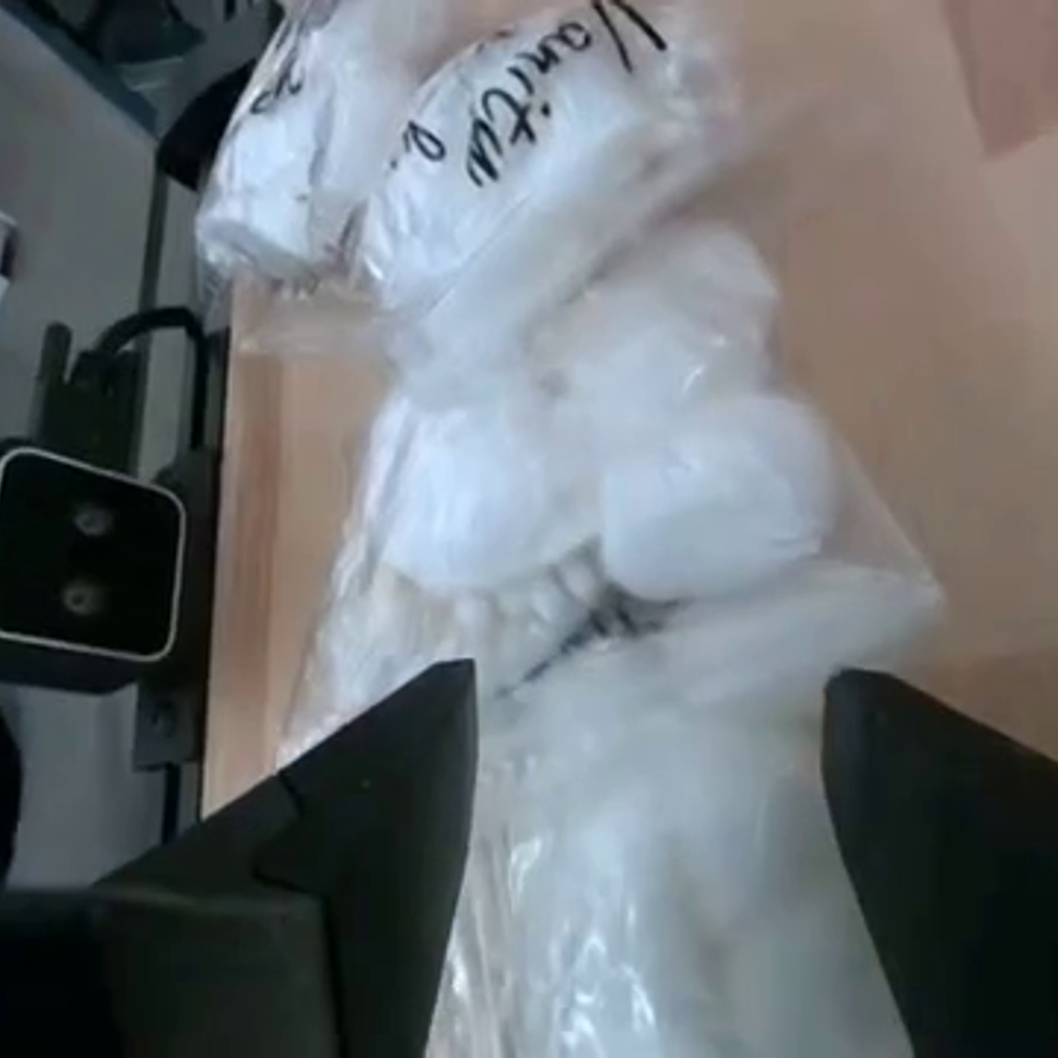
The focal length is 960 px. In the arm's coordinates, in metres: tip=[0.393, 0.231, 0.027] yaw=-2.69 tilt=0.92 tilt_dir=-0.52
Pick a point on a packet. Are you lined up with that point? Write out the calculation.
Packet: pixel (630, 636)
Where the gripper would land if it went straight down: (709, 710)
Offset right in the image ≈ -0.010 m
Offset up in the image ≈ 0.010 m
Image right, in the arm's axes = (cos(yaw), sin(yaw)) = (cos(-2.69), sin(-2.69)) = (-0.900, -0.436)
Image up, in the arm's axes = (-sin(yaw), cos(yaw)) = (0.436, -0.900)
Move = offset right · image right + offset up · image up = -0.010 · (-0.900, -0.436) + 0.010 · (0.436, -0.900) = (0.013, -0.005) m
Target = tip + move = (0.393, 0.231) + (0.013, -0.005) = (0.406, 0.226) m
Length of the move = √(0.013² + (-0.005)²) = 0.014 m
Lined up (within 0.02 m)? 0.014 < 0.02, so yes
